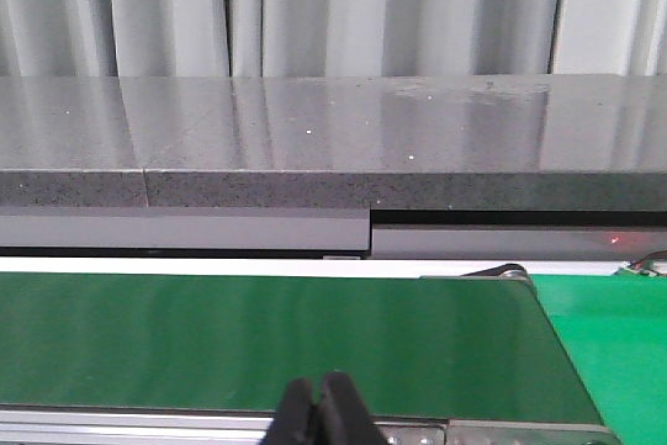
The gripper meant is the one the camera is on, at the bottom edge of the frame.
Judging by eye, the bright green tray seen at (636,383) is 42.2 cm from the camera.
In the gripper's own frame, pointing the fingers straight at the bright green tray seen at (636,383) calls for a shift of 21.8 cm to the right and 15.8 cm down.
